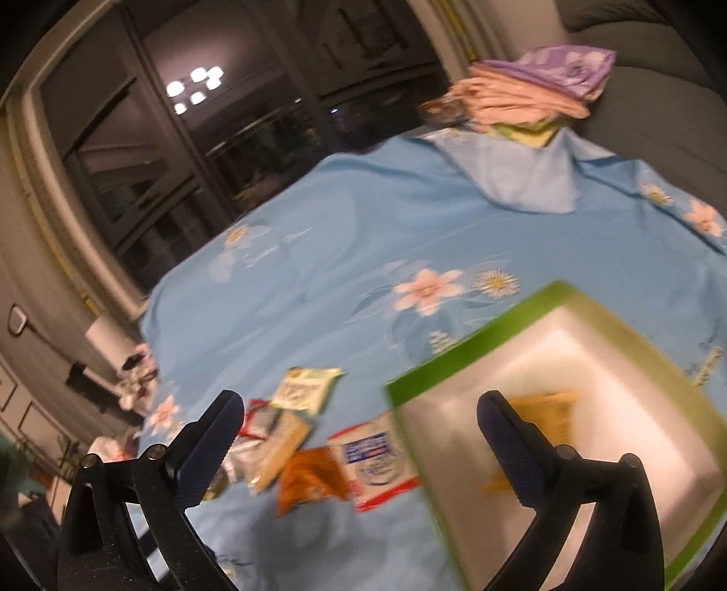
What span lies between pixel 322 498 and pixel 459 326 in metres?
0.250

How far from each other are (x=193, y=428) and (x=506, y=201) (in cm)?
59.1

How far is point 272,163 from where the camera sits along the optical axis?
1.122 metres

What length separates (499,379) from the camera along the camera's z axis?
0.824 ft

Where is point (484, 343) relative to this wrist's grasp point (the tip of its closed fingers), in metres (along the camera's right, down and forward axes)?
(0.108, -0.007, 0.103)

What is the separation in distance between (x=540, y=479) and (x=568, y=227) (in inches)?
19.18

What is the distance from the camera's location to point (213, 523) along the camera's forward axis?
0.247 meters

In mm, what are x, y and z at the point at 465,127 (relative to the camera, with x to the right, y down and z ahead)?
(235, -418, 509)

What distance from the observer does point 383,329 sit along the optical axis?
1.289 ft

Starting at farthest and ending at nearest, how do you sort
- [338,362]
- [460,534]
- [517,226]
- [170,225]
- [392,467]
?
[170,225], [517,226], [338,362], [392,467], [460,534]

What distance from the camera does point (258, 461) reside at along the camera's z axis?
0.953ft

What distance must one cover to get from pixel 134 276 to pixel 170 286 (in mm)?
833

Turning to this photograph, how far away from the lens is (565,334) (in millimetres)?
242

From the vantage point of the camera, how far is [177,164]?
0.901 m

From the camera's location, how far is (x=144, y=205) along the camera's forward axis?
0.943 metres

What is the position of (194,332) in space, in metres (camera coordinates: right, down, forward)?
(-0.416, 0.055, 0.607)

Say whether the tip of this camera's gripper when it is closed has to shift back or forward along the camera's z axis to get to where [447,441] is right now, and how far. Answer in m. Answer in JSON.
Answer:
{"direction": "forward", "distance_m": 0.101}

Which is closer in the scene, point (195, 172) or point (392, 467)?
point (392, 467)

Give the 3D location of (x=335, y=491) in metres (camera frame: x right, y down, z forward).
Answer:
(-0.024, 0.163, 0.214)

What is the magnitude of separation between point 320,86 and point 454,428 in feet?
4.171

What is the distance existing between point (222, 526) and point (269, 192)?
1272mm

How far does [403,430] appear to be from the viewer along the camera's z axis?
0.199m

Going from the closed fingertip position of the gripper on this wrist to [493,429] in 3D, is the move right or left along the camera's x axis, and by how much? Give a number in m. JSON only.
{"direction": "right", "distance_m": 0.046}

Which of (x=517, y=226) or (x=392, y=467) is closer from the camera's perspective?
(x=392, y=467)

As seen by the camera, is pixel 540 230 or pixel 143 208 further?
pixel 143 208

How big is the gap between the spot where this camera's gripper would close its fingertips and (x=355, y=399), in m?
0.206

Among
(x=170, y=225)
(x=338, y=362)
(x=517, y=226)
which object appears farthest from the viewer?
(x=170, y=225)
